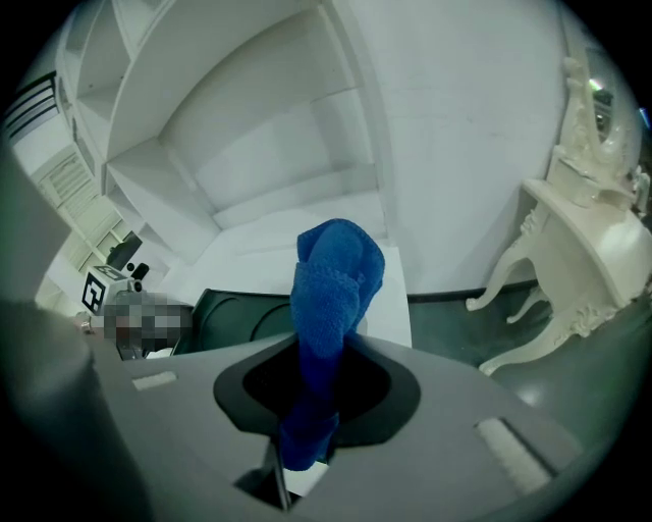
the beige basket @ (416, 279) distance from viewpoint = not in view
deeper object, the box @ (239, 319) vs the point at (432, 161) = the point at (432, 161)
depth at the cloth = 90 millimetres
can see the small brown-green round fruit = no
